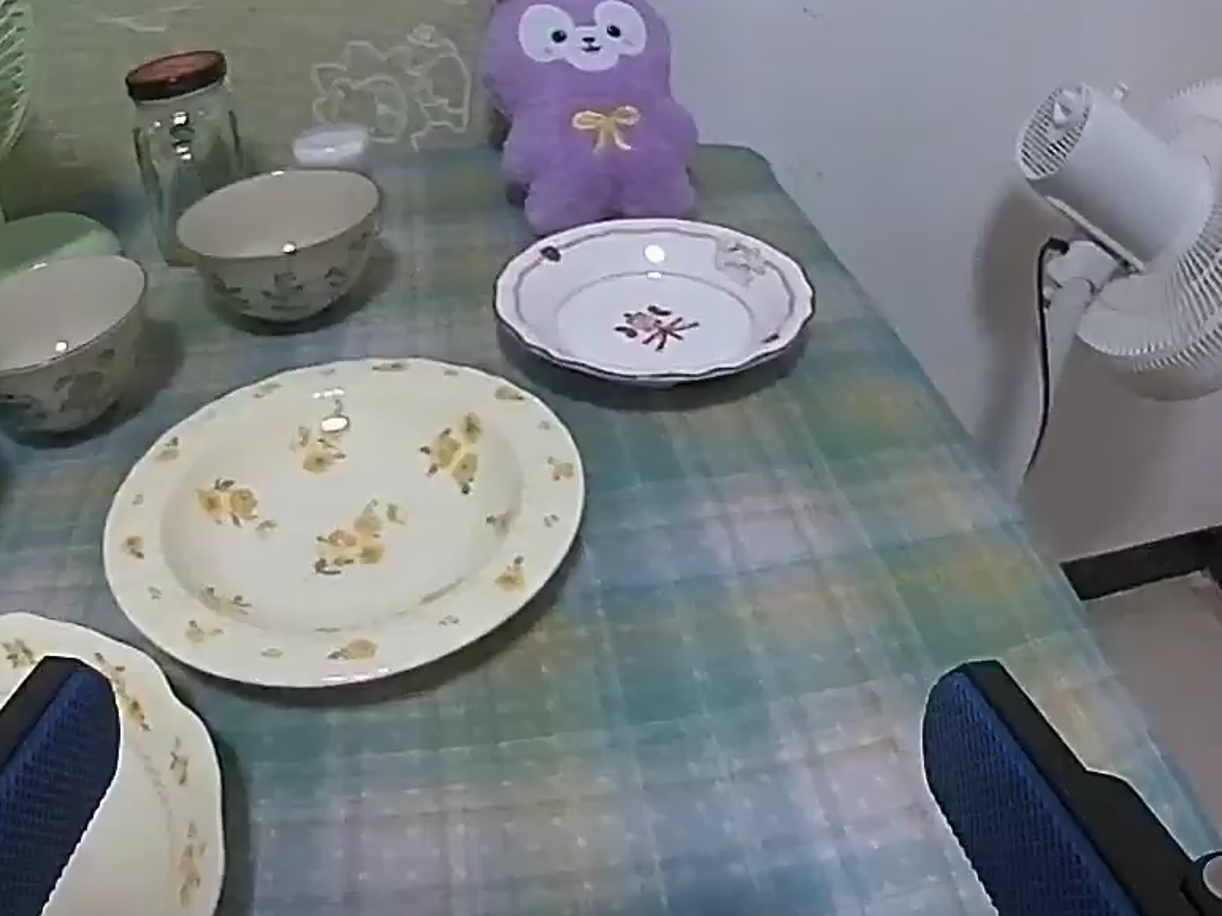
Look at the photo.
Query: Taking x to grow rightward, would the offset dx = x_object - x_centre for the white floor fan be positive or negative?
Result: Positive.
Query: Poking the white floor fan so it moves away from the image's vertical centre line: right or left side?
Result: Left.
